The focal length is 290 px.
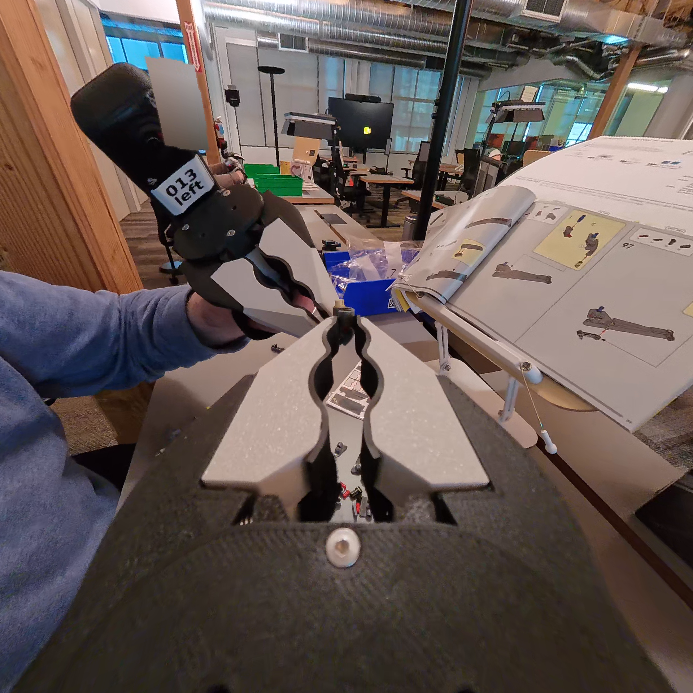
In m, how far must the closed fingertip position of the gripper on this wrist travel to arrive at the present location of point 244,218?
0.118

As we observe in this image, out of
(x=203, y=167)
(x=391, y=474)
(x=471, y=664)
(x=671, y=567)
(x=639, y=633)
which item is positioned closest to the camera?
(x=471, y=664)

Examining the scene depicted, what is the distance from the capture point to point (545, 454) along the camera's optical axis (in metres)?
0.442

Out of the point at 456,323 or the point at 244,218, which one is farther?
the point at 456,323

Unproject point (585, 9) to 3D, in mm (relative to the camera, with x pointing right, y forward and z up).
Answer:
(3400, 4134, 4790)

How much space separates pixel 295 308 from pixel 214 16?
7.765 m

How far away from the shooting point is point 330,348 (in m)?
0.108

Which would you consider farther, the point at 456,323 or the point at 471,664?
the point at 456,323

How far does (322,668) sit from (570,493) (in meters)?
0.494

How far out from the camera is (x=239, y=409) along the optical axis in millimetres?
81

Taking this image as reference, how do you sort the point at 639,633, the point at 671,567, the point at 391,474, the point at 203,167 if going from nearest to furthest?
the point at 391,474 < the point at 203,167 < the point at 639,633 < the point at 671,567

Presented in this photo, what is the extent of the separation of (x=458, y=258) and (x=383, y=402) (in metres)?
0.398

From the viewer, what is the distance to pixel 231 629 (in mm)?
41

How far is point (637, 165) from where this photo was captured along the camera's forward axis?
15.57 inches

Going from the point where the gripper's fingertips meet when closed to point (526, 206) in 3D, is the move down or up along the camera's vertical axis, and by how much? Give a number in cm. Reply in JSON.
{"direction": "up", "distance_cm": 18.2}

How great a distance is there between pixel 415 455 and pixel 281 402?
3.9 centimetres

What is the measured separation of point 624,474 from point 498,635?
1.834 feet

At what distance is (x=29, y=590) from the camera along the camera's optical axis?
23.4 cm

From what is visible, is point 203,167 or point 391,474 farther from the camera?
point 203,167

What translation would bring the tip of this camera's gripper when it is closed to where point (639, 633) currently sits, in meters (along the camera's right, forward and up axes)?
(0.284, 0.130, -0.293)

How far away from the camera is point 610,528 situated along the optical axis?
1.177 ft

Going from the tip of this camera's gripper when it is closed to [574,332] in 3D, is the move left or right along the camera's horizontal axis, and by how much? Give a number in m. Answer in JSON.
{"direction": "right", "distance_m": 0.251}

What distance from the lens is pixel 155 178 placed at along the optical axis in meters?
0.182

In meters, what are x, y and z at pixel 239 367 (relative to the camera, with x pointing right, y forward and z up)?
(-0.206, 0.561, -0.041)

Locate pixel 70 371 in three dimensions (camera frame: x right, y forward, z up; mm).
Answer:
(-340, 358, -30)

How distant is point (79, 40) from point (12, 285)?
17.816ft

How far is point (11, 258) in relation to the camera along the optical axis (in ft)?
1.995
